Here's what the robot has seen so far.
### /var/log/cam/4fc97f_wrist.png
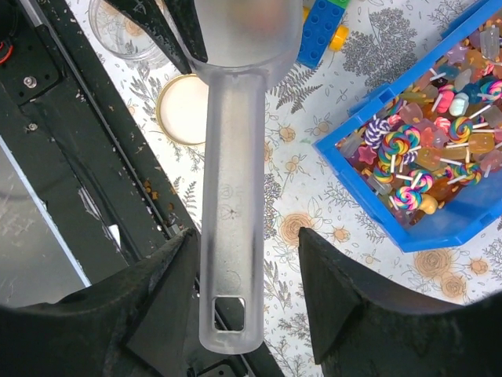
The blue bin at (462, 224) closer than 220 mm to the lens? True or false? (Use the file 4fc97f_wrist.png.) False
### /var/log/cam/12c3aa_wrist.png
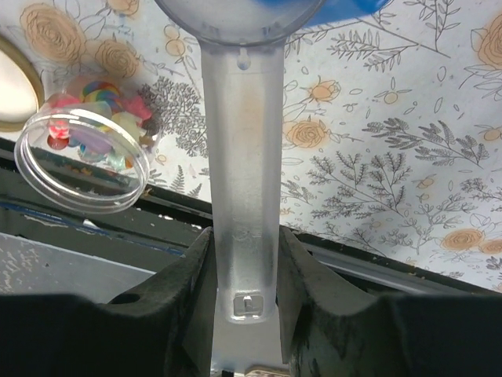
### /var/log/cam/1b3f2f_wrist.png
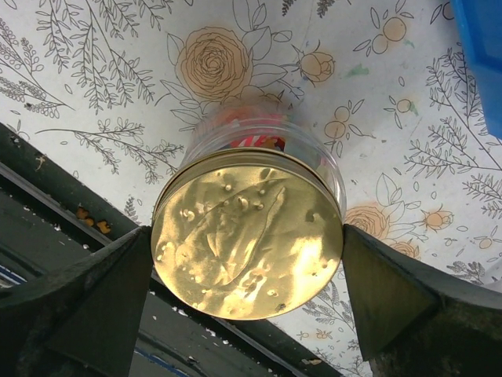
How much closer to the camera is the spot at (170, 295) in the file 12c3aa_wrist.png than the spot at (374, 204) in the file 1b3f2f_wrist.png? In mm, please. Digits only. 159
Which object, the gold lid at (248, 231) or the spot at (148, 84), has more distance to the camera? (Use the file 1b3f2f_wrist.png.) spot at (148, 84)
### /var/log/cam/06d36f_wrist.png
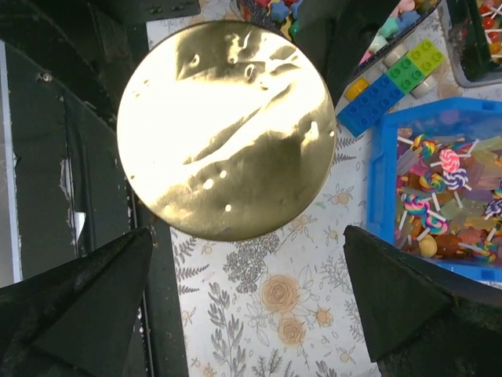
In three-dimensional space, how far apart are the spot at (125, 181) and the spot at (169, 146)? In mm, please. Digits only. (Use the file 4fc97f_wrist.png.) 72
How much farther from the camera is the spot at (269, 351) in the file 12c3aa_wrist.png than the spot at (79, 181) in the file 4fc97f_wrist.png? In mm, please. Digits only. 217
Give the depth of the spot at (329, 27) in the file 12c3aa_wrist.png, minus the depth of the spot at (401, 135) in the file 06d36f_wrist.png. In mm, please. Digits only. -140
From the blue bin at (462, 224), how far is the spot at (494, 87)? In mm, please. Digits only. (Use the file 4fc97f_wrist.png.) 140
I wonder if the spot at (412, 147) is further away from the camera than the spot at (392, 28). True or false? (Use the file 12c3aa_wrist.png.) True
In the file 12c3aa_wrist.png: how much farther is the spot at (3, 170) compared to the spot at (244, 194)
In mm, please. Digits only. 204
